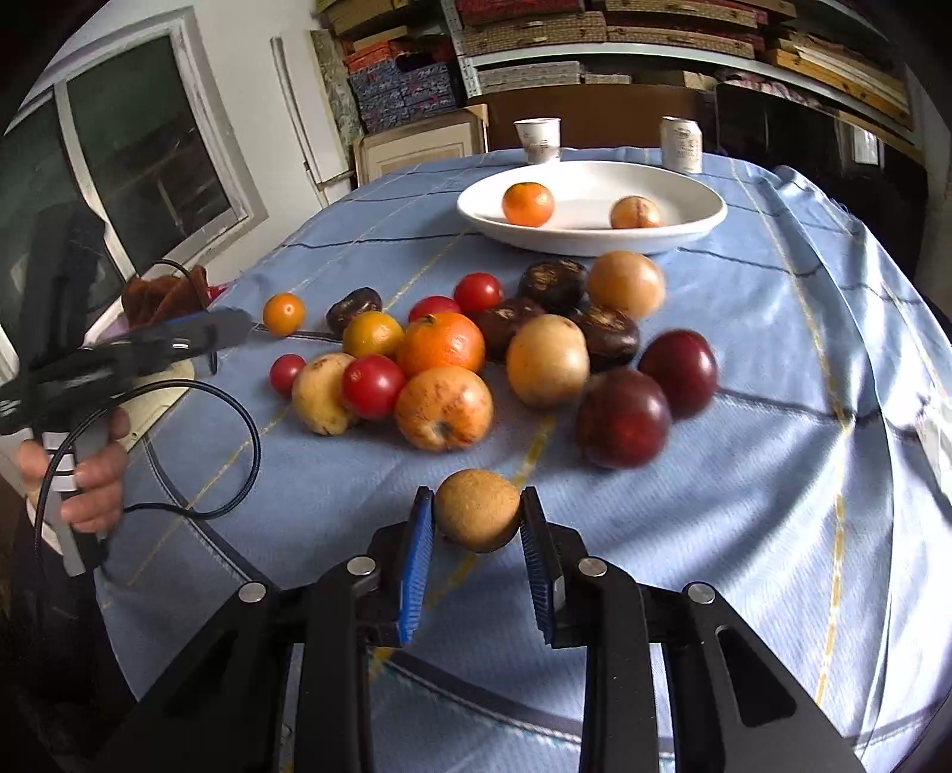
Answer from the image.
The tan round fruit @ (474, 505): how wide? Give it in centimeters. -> Something like 2.6 centimeters.
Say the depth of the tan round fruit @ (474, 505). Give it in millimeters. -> Around 105 millimeters.
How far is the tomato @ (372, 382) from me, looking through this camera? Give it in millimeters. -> I'd say 154 millimeters.
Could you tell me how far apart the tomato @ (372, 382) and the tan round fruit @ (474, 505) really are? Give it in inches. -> I get 3.0 inches.
